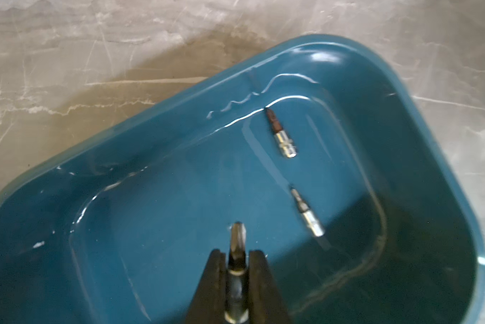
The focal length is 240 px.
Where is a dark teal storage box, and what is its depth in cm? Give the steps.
Position in the image: (407, 98)
Edges: (2, 191), (463, 191)
Size in pixels = 463 − 2 = 461 px
Real size ≈ 23.6 cm
Distance from the camera = focal length × real size / size in pixels = 240 × 23.6 / 461 = 12.3 cm
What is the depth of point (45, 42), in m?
0.20
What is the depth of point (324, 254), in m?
0.18
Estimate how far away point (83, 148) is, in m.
0.12
